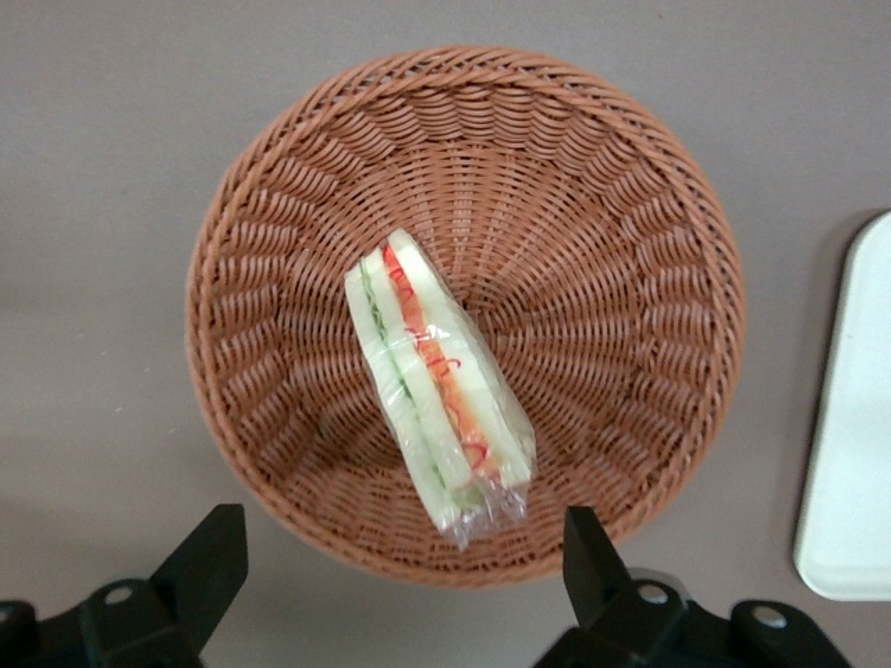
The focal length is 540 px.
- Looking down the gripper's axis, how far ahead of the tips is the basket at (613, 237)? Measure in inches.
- 6.5 inches
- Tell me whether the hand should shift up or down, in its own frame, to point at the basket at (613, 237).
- up
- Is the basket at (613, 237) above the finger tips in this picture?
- yes
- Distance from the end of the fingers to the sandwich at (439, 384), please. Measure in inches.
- 3.4 inches
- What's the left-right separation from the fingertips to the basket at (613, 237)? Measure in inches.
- 4.2 inches right
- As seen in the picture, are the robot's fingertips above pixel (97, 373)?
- no
